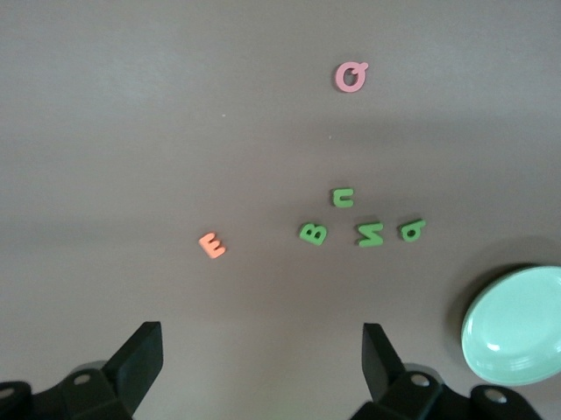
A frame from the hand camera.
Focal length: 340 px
In this picture, the pink letter at pixel (357, 69) is positioned, with respect to the green plate at pixel (511, 330), to the left.
The pink letter at pixel (357, 69) is the target; the vertical direction the green plate at pixel (511, 330) needs to travel in the image is up.
Since the green N-shaped letter at pixel (372, 240) won't move, the green plate at pixel (511, 330) must go to the left in the image to meet it.
In image terms, the vertical direction the green N-shaped letter at pixel (372, 240) must move to reach the pink letter at pixel (357, 69) is up.
